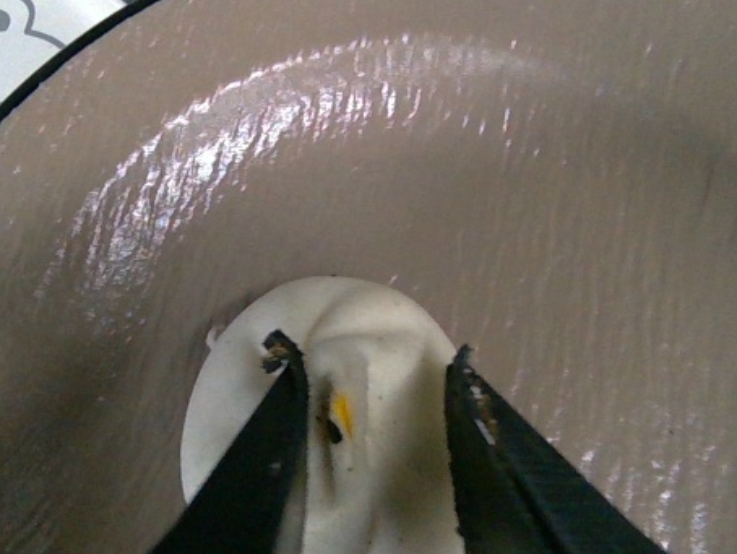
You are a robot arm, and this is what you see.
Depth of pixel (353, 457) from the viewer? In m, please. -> approximately 0.091 m
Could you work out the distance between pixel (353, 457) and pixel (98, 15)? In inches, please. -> approximately 7.5 in
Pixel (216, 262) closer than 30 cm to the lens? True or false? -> true
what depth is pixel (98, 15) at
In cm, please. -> approximately 21.2 cm
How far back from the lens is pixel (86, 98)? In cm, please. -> approximately 13.8 cm
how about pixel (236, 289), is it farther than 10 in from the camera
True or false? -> false
